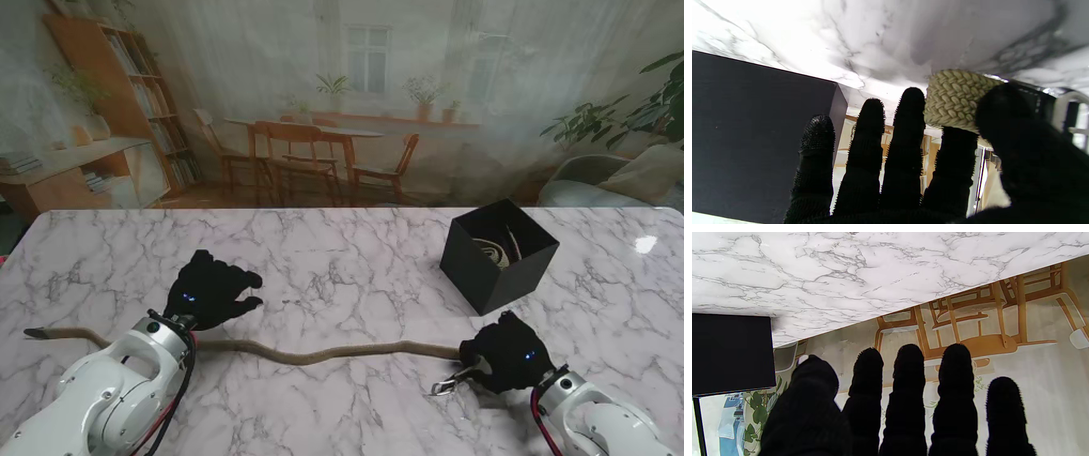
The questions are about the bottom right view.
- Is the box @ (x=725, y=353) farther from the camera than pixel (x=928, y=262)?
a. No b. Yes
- b.
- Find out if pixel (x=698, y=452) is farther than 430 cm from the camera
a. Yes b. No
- b.
